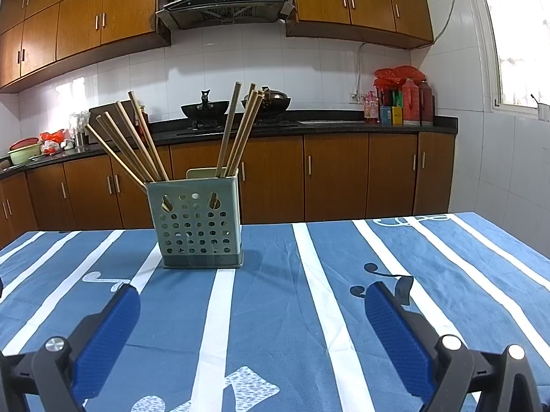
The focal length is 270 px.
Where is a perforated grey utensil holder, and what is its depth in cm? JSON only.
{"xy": [196, 211], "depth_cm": 37.6}
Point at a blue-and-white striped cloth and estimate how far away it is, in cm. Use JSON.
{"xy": [250, 381], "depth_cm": 21.4}
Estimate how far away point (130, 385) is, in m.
0.20
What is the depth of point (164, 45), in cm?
167.9
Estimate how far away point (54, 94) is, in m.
1.74
